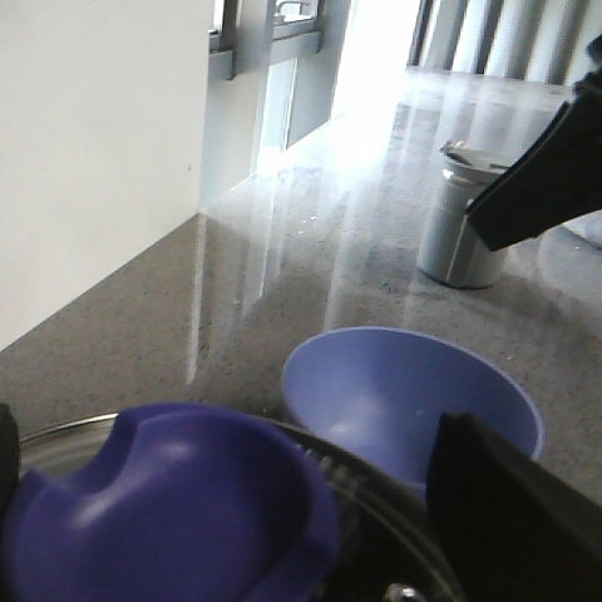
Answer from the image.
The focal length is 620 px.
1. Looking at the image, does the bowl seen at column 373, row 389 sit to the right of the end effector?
yes
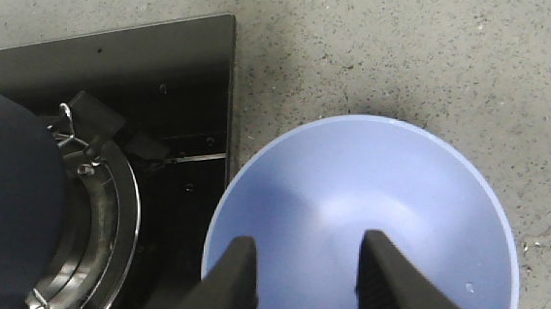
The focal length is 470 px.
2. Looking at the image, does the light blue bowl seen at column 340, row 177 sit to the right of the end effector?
yes
